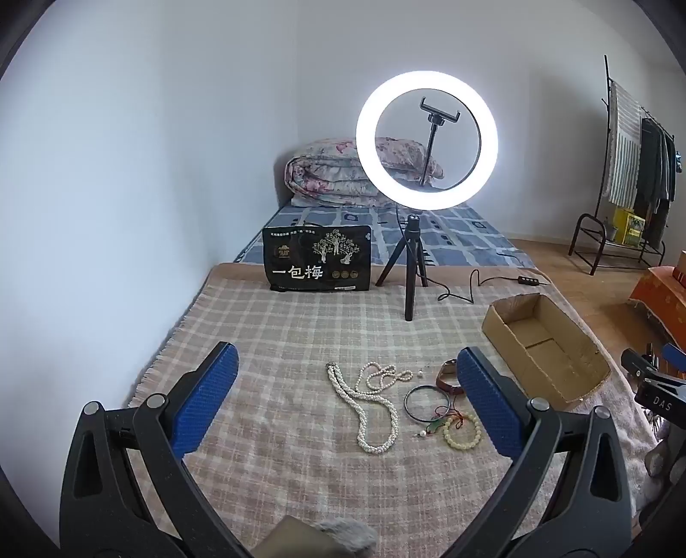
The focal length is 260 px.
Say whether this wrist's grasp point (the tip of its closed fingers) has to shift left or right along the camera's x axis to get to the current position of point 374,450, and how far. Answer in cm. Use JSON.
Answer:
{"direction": "right", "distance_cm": 3.7}

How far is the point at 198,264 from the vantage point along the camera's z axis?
57.4cm

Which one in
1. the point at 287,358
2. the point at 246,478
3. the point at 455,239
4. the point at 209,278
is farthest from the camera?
the point at 455,239

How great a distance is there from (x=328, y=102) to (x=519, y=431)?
5.608 ft

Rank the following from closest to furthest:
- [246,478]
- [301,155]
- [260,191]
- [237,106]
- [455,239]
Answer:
[246,478]
[237,106]
[455,239]
[260,191]
[301,155]

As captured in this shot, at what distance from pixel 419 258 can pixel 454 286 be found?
13.5 centimetres

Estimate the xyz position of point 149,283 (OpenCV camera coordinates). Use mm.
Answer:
(-364, 22, 396)

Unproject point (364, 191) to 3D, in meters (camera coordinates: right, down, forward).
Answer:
(0.092, -0.368, 1.185)

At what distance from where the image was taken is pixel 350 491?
0.23 metres

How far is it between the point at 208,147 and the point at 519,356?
2.653 feet

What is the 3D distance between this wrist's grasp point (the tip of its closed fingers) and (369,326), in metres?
0.37

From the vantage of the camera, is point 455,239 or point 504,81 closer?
point 455,239

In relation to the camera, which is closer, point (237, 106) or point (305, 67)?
point (237, 106)

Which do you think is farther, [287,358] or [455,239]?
[455,239]

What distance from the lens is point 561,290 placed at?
44.32 inches

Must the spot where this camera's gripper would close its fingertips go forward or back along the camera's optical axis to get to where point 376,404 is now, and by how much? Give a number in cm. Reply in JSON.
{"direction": "forward", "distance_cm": 21.3}

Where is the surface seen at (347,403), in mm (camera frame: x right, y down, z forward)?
(4, 189, 345)

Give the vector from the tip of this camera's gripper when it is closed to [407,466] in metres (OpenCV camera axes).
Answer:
(0.078, 0.206, 0.123)

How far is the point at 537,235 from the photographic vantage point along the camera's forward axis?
66.67 inches

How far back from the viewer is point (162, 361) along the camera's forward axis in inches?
14.64

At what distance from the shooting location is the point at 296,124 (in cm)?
142.6

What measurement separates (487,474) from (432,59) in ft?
6.12

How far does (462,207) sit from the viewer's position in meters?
1.30

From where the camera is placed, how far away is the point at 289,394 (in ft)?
1.16

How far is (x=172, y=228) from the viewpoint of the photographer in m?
0.46

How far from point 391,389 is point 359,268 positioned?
27.8 centimetres

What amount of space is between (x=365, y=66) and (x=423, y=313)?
1.51m
